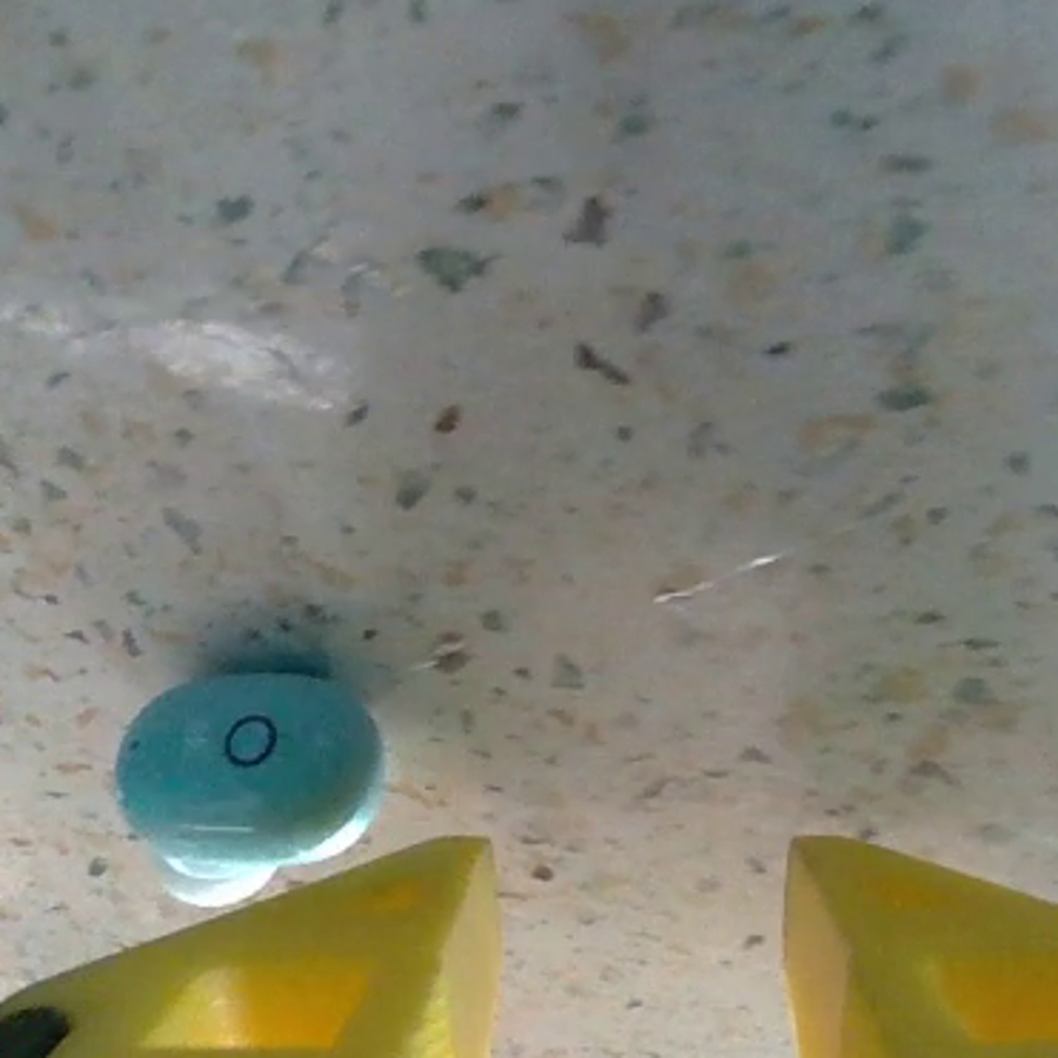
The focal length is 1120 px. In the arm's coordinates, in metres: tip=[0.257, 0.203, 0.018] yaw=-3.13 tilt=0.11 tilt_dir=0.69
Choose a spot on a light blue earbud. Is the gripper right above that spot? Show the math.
Light blue earbud: pixel (249, 774)
Where the gripper would land: (646, 817)
Offset right in the image ≈ -0.031 m
Offset up in the image ≈ 0.012 m
Image right, in the arm's axes = (cos(yaw), sin(yaw)) = (cos(-3.13), sin(-3.13)) = (-1.000, -0.012)
Image up, in the arm's axes = (-sin(yaw), cos(yaw)) = (0.012, -1.000)
Move = offset right × image right + offset up × image up = -0.031 × (-1.000, -0.012) + 0.012 × (0.012, -1.000) = (0.031, -0.012) m
Goal = tip + move = (0.257, 0.203) + (0.031, -0.012) = (0.288, 0.191) m
Distance to move = √(0.031² + (-0.012)²) = 0.033 m
Lined up (within 0.02 m)? 0.033 ≥ 0.02, so no
